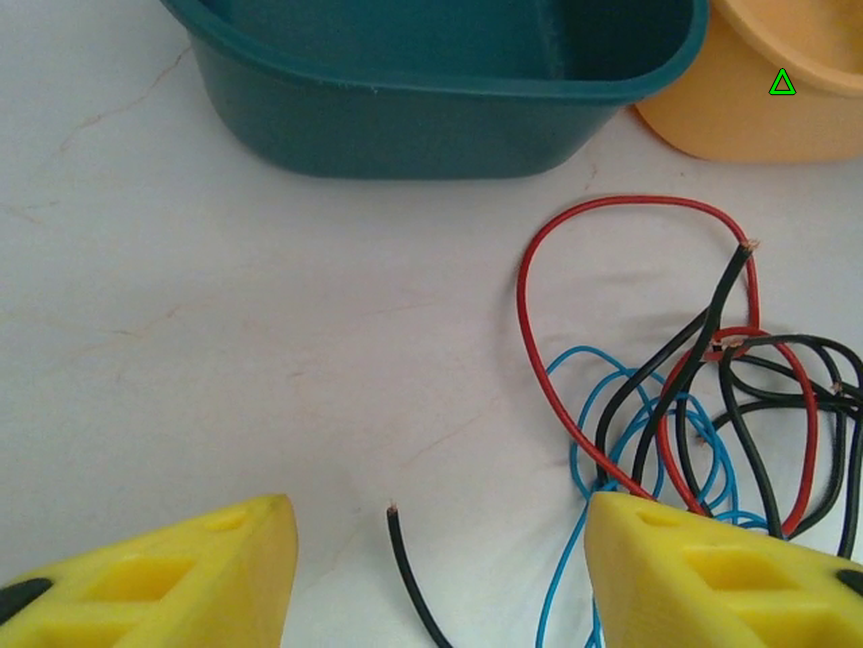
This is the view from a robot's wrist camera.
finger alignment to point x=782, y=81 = right by 4.5 inches, then up by 2.7 inches
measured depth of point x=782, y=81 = 6.9 inches
